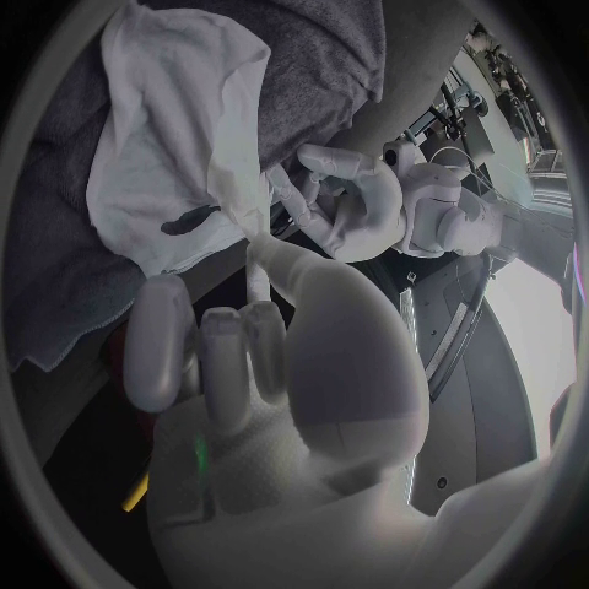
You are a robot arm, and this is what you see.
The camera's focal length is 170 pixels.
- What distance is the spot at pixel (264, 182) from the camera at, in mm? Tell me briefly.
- The distance from the camera to the spot at pixel (264, 182) is 154 mm.
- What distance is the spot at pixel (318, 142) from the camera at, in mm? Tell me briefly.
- The distance from the camera to the spot at pixel (318, 142) is 168 mm.
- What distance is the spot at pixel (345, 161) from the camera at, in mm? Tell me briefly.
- The distance from the camera to the spot at pixel (345, 161) is 139 mm.
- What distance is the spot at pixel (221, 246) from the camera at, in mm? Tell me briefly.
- The distance from the camera to the spot at pixel (221, 246) is 212 mm.
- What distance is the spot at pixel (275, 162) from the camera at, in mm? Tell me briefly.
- The distance from the camera to the spot at pixel (275, 162) is 147 mm.
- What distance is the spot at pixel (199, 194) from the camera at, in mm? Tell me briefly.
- The distance from the camera to the spot at pixel (199, 194) is 113 mm.
